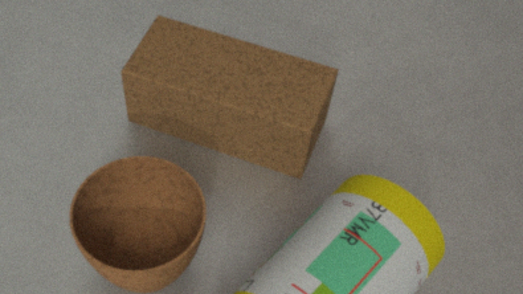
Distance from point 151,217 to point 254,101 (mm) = 87mm
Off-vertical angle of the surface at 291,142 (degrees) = 0°
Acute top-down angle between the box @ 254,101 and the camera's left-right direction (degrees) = 20°
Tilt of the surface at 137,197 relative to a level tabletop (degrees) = 74°
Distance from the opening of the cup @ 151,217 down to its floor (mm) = 47mm
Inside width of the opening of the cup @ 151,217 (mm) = 64mm
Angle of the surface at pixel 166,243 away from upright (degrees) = 90°
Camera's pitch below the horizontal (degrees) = 53°
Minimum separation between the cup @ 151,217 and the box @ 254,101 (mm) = 50mm
